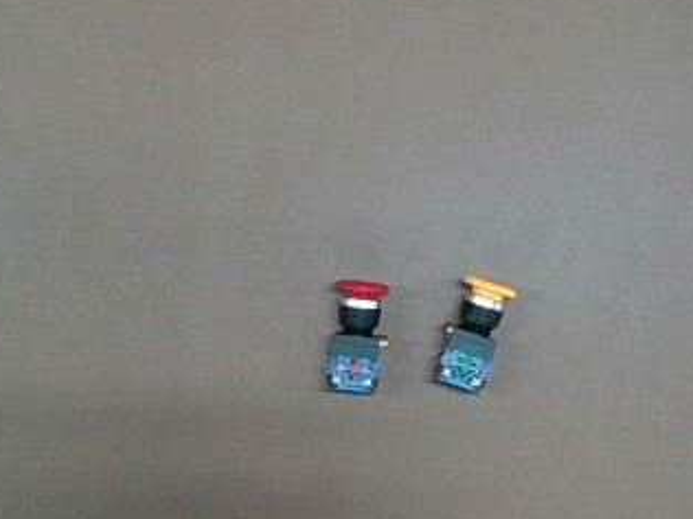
Prompt: How far does point (1,128) lie from the point of view of this shot?
(A) 125.4 cm (B) 64.3 cm
Response: (B)

Prompt: Distance of point (450,1) relative to point (444,454)?
(A) 33.4 cm (B) 16.0 cm
Response: (A)

Prompt: What distance separates point (444,454) from the camera?
(A) 106.1 cm (B) 61.0 cm
Response: (B)

Prompt: Kindly provide the distance between point (211,360) and point (165,272).
(A) 10.1 cm (B) 5.1 cm (C) 14.3 cm (D) 7.2 cm
Response: (D)

Prompt: If I'm looking through this camera, how far away is point (165,272)?
(A) 203.9 cm (B) 113.3 cm (C) 63.0 cm
Response: (C)

Prompt: What distance separates point (137,112) from the camera?
(A) 110.8 cm (B) 192.7 cm (C) 36.6 cm (D) 63.7 cm
Response: (D)

